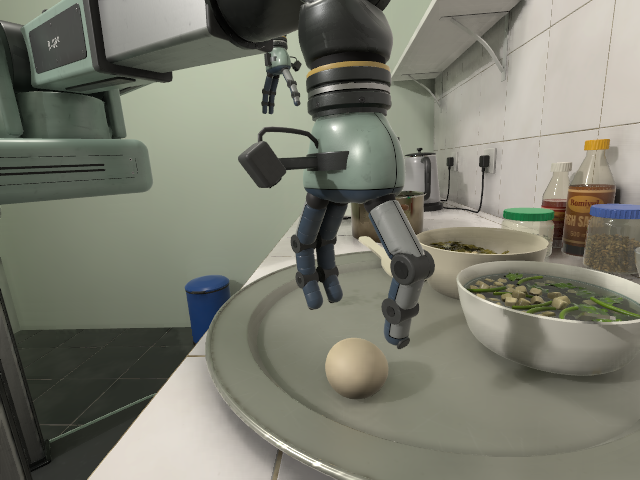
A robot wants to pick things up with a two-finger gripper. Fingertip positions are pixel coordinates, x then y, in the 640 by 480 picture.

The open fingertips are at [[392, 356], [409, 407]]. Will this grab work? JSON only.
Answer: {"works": false, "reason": "slips"}

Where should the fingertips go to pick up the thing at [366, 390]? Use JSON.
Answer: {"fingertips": [[313, 386], [401, 369]]}

